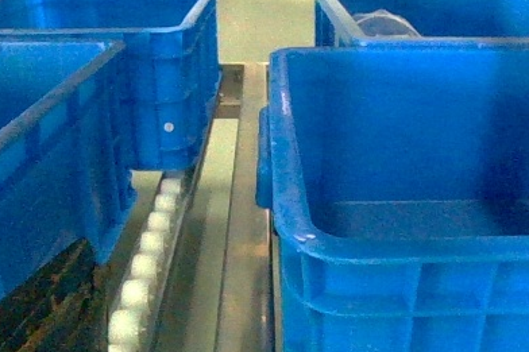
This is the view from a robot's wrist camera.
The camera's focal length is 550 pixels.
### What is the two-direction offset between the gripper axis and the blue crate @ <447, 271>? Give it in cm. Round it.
Move the gripper 5 centimeters right and 7 centimeters down.

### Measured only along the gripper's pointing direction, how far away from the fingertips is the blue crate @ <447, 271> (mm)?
The blue crate @ <447, 271>: 73 millimeters.

